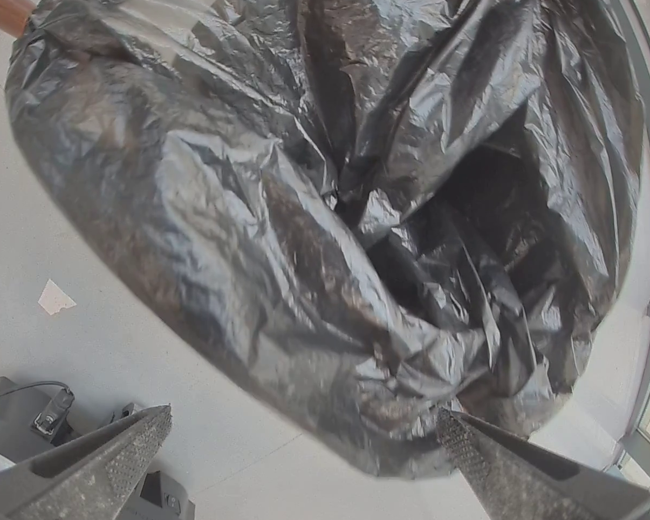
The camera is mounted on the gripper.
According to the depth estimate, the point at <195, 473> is 47.6cm from the camera.
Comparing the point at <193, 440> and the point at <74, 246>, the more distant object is the point at <193, 440>.
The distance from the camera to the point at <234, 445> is 46.8cm.
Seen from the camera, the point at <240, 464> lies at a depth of 48.9cm.
